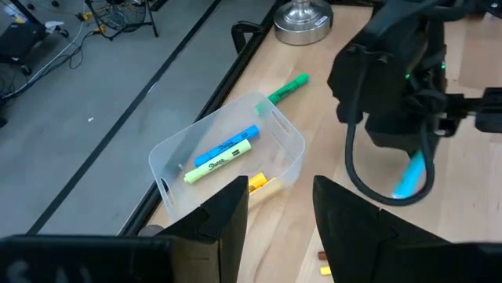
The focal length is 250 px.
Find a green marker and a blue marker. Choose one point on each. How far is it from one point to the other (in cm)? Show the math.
Green marker: at (241, 148), depth ≈ 41.8 cm
Blue marker: at (252, 132), depth ≈ 43.2 cm
Difference across the image ≈ 3.2 cm
Depth difference = 43.2 − 41.8 = 1.4 cm
Distance = √(difference across the image² + depth difference²) = √(3.2² + 1.4²) = 3.5 cm
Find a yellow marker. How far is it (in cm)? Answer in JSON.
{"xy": [259, 180], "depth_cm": 38.3}
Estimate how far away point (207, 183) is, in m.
0.418
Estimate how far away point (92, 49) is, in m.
2.469
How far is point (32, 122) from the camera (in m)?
2.041
